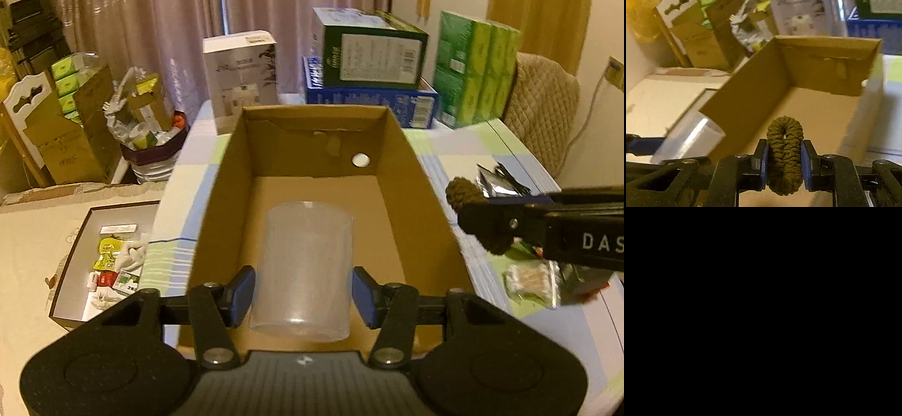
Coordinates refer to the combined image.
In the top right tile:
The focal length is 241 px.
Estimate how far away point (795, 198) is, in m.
0.318
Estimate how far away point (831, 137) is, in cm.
39.5
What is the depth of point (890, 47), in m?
0.515
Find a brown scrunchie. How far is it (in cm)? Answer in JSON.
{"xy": [785, 155], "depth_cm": 12.1}
